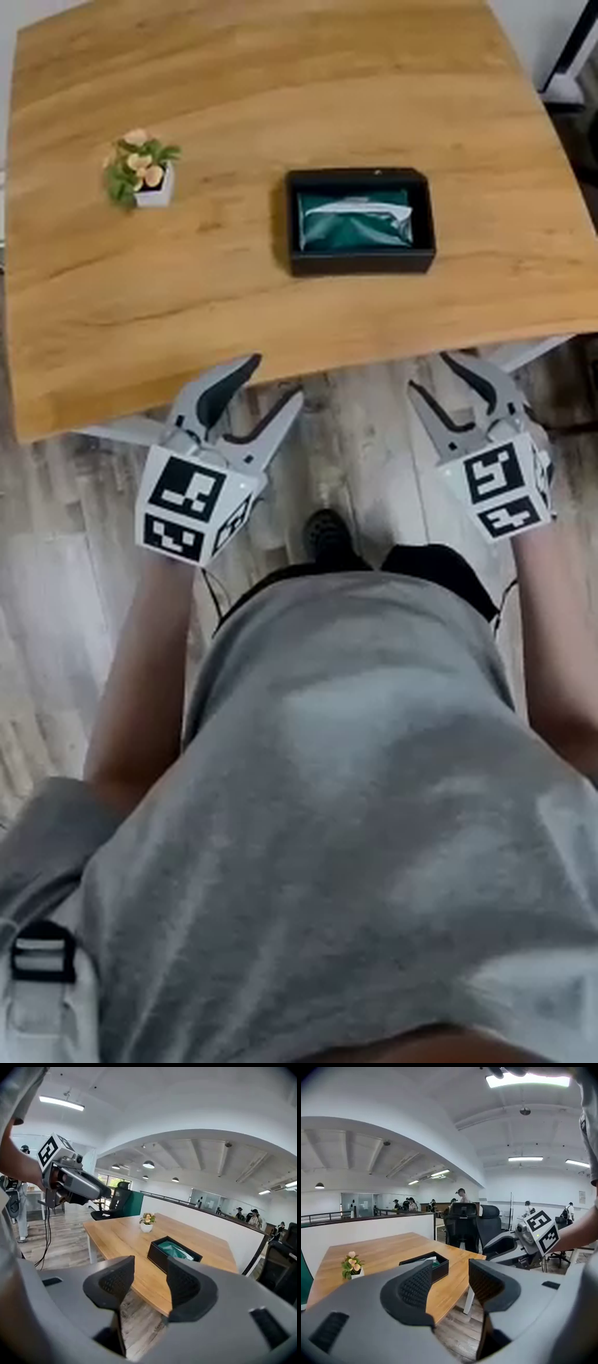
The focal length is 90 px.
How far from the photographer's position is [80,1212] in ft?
8.59

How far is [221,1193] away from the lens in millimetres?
4566

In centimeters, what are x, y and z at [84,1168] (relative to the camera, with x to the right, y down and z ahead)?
(-303.4, -218.8, 331.8)

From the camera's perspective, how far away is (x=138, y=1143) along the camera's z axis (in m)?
1.77

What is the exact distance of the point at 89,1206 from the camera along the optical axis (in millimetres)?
3318

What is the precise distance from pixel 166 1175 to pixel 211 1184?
10.895 feet

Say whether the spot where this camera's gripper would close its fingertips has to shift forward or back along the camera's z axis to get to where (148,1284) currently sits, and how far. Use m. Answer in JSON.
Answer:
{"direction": "forward", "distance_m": 0.158}

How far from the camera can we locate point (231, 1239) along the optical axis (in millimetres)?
761

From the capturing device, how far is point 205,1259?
0.44 metres

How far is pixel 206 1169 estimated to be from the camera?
4.73 metres

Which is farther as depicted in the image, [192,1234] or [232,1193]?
[232,1193]

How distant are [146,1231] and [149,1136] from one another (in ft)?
6.23

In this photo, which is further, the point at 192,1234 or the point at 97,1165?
the point at 97,1165

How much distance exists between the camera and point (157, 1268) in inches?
13.81

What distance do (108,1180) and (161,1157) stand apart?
3.81 meters

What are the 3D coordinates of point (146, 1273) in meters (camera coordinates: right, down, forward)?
(-0.010, 0.230, 0.314)

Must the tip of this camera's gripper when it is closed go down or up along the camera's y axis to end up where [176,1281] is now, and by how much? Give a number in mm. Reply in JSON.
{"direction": "down", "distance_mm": 22}

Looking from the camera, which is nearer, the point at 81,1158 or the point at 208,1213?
the point at 81,1158

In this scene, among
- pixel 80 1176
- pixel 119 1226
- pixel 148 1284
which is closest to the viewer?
pixel 80 1176

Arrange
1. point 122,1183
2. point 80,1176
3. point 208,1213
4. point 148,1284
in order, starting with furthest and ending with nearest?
point 122,1183 → point 208,1213 → point 148,1284 → point 80,1176

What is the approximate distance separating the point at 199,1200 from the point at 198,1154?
3.06m

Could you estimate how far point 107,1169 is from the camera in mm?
5228

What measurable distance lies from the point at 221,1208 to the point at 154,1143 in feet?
18.79

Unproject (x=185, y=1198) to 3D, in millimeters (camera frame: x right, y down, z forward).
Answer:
(2575, -1201, 5756)

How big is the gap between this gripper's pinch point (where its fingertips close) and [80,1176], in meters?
0.18

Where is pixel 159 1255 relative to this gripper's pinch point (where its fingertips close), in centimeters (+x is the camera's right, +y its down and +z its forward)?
(4.6, 11.3, 23.3)

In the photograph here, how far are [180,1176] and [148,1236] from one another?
6.47m
